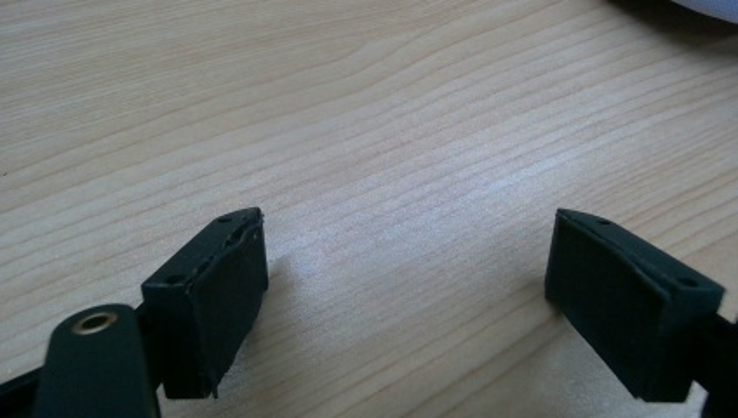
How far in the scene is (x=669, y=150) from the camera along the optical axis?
0.13 meters

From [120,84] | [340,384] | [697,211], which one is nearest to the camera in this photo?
[340,384]

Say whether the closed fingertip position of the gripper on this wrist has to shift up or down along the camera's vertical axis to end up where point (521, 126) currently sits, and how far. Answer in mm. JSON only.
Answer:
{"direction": "up", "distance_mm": 37}

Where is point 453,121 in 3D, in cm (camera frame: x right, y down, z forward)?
(3.0, -3.1, 13.3)

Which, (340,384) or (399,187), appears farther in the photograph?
(399,187)

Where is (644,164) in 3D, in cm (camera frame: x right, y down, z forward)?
(9.2, -1.5, 12.5)

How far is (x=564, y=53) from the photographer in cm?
15.0

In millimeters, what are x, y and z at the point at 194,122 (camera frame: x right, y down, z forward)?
(-62, -31, 133)

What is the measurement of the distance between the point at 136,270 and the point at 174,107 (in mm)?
62

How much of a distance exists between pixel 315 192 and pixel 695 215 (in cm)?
11.8

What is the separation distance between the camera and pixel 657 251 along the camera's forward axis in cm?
6.9

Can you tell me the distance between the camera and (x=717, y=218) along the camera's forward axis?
0.12 metres

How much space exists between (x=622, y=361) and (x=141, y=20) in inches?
7.96

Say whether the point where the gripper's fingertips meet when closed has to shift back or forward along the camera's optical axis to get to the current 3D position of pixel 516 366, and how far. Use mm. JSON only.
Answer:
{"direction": "back", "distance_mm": 18}

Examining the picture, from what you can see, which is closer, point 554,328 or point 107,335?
point 107,335

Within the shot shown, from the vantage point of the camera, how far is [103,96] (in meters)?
0.14

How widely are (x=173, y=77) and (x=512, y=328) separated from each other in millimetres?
147

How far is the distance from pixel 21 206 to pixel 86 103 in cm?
4.3

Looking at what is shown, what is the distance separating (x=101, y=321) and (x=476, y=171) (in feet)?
0.34

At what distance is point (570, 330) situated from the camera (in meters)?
0.10

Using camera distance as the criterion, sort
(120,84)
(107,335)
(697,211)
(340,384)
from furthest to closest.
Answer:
1. (120,84)
2. (697,211)
3. (340,384)
4. (107,335)

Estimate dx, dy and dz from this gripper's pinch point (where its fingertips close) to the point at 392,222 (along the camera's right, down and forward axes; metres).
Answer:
(-0.003, -0.004, 0.001)

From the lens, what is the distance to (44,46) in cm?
15.2

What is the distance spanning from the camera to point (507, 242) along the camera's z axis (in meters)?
0.11

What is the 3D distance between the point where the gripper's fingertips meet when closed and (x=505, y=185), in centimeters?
3.8

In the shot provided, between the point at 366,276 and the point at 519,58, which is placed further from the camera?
the point at 519,58

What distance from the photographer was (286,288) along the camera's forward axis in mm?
105
